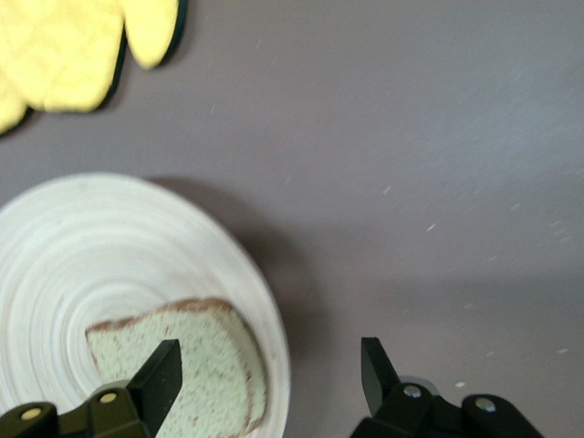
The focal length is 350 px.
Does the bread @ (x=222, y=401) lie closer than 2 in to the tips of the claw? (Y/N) N
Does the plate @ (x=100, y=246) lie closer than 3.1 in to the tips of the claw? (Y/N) N
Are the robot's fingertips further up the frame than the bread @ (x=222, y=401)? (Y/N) Y
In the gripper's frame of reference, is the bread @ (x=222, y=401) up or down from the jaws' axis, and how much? down 3.0 in
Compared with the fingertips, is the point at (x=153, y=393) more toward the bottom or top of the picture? bottom
